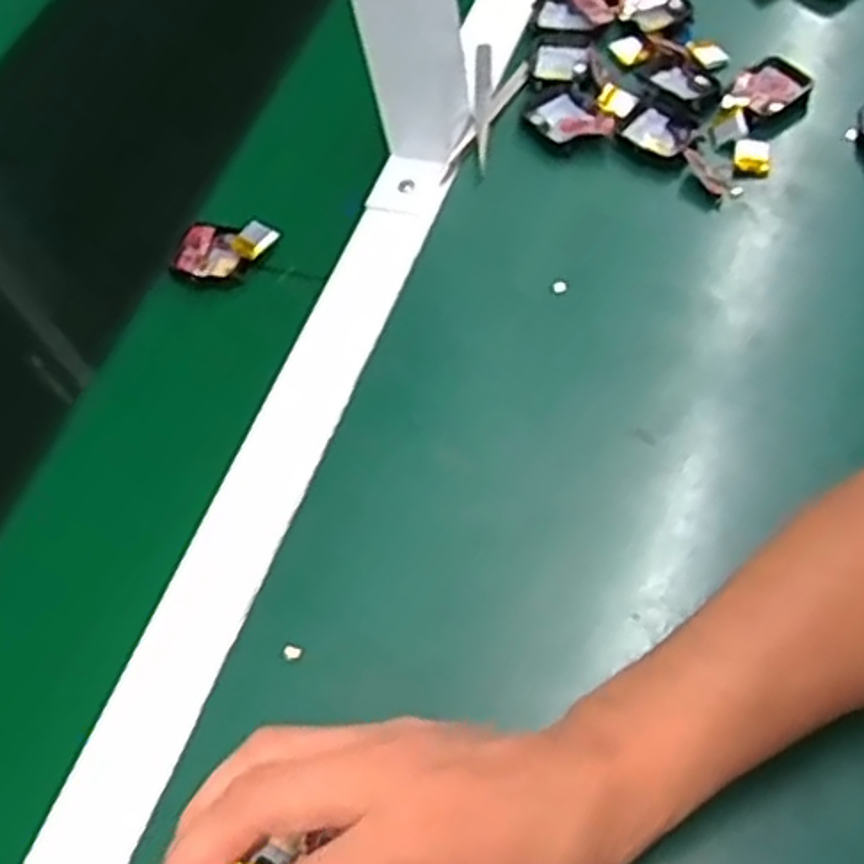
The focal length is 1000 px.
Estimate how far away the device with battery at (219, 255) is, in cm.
56.4
